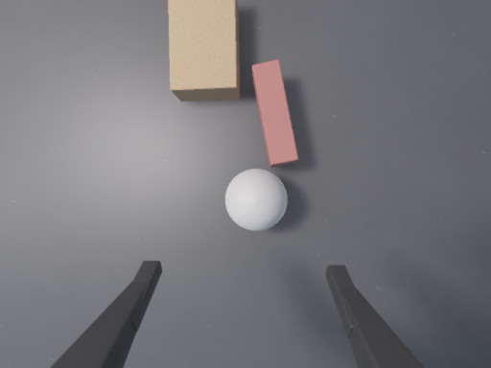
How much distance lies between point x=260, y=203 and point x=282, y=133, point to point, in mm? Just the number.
65

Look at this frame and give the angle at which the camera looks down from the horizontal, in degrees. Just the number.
86

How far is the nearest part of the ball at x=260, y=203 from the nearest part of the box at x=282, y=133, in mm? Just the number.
6

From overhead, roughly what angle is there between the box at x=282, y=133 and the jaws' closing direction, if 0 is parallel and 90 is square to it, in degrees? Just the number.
78

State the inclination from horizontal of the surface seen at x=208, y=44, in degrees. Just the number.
0

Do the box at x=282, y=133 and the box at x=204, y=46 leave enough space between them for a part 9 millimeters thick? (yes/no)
yes

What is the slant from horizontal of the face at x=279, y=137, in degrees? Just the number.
0

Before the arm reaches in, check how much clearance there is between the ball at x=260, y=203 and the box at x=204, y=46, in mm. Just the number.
76

